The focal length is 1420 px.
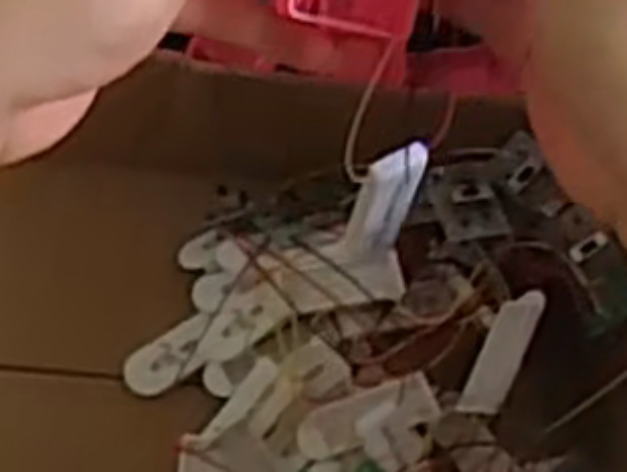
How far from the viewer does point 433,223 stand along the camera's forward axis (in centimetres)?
60.7

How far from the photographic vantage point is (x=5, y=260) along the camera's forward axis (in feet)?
2.044

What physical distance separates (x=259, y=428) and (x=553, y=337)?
5.12 inches

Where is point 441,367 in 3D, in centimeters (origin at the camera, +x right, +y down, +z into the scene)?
(5.3, 5.5, 59.7)

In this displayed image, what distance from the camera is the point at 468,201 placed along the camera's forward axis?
0.599m

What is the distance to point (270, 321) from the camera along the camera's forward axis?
1.949 ft

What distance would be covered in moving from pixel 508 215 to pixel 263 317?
0.366 feet

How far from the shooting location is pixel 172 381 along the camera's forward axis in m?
0.592

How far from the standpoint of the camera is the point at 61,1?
325mm

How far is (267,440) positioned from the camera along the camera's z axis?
0.584 metres

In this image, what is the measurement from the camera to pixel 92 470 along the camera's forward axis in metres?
0.578

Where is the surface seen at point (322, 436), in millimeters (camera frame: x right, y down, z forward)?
(4, 82, 588)

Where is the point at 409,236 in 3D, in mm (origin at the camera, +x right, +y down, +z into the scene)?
(41, 0, 617)

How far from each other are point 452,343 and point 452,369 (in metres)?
0.016

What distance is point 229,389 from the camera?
0.595 meters
